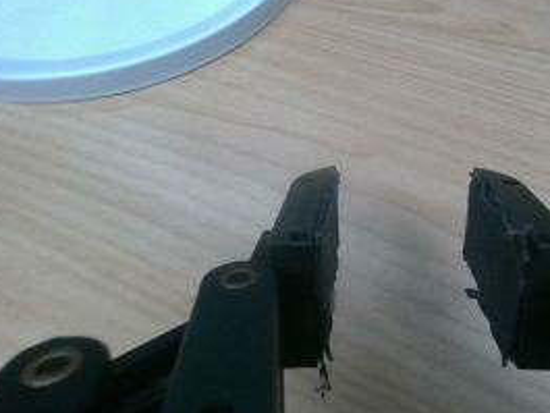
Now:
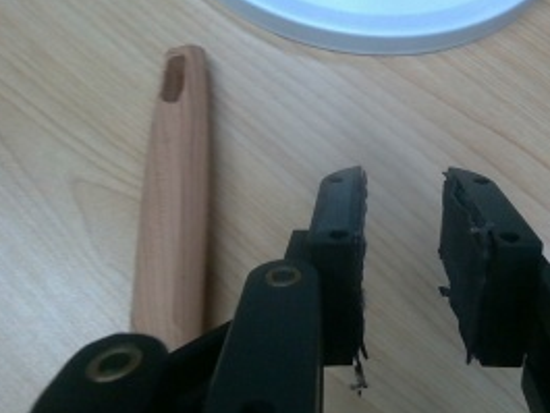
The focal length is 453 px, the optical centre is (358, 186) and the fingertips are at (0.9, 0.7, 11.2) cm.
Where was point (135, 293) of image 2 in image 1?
out of view
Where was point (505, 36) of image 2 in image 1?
[262, 39]
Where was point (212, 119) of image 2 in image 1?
out of view
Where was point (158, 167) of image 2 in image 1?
out of view
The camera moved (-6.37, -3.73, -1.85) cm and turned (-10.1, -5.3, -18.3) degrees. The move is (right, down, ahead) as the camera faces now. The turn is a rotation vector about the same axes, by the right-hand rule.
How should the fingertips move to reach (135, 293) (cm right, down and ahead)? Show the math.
Match in image 1: out of view, so can't triangulate
Estimated depth ≈ 14.0 cm
Right of the camera = (x - centre x) × depth / focal length = (135 - 358) × 14.0 / 453 = -6.9 cm
Down from the camera = (y - centre y) × depth / focal length = (293 - 186) × 14.0 / 453 = 3.3 cm
Offset = (right, down, depth) - fingertips = (-6.9, 3.3, 14.0) - (0.9, 0.7, 11.2) = (-7.8, 2.6, 2.8) cm
Would closing now pinch that exact spot? no
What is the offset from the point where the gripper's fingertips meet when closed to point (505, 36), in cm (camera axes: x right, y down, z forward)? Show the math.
Match in image 1: (262, 39)
Lens distortion: small
With the camera's turn undone = (262, 39) rotated by (10.1, 5.3, 18.3) degrees = (366, -71)
Shift in x = 366 - 505 = -139 px
Pixels from centre = 366 - 358 = 8 px
Depth = (focal length × move right - pixels from centre × move ahead) / shift = (453 × (-6.37) - 8 × (-1.85)) / (-139) = (-2885.61 - (-14.8)) / (-139) = -2870.81 / (-139) = 20.7 cm
Right of the camera = (x - centre x) × depth / focal length = (505 - 358) × 20.7 / 453 = 6.7 cm
Down from the camera = (y - centre y) × depth / focal length = (36 - 186) × 20.7 / 453 = -6.9 cm
Offset = (right, down, depth) - fingertips = (6.7, -6.9, 20.7) - (0.9, 0.7, 11.2) = (5.8, -7.6, 9.5) cm
Would closing now pinch that exact spot? no
